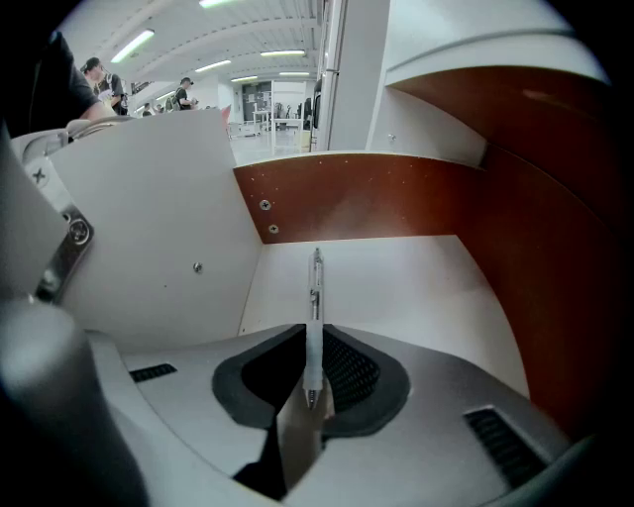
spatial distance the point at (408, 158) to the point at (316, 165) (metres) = 0.082
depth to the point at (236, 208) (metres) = 0.126
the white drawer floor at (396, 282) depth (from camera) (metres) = 0.135
